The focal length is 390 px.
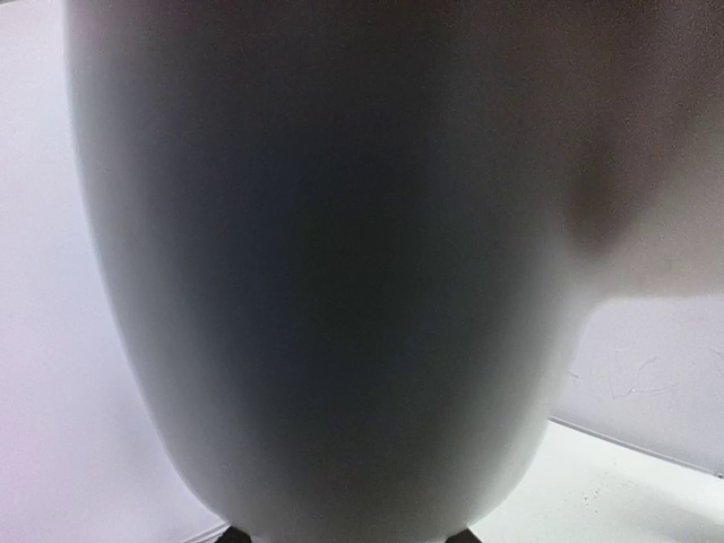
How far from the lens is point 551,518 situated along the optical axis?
18.58 inches

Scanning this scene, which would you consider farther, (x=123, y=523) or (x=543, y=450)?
(x=543, y=450)

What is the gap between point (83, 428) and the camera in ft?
1.437

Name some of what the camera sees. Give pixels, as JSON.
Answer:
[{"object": "blurred white fitting", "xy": [339, 283]}]

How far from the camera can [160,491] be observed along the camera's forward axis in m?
0.510

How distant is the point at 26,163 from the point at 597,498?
998mm

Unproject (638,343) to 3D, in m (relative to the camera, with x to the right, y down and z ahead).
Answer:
(0.509, 0.140, 0.546)

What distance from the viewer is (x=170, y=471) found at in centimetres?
52.0

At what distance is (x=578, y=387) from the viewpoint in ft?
2.188

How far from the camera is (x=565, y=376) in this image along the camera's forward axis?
68.9cm

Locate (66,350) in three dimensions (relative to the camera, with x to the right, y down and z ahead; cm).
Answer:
(-39.6, 11.9, 42.3)

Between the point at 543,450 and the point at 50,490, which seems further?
the point at 543,450

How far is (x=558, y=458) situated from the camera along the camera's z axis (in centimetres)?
59.1

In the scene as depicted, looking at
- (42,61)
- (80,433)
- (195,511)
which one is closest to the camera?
(42,61)

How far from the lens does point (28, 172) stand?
1.219 ft

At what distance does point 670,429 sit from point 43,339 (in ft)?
3.413

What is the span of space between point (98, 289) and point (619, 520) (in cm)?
85.9

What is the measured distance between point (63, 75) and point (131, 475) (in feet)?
1.979
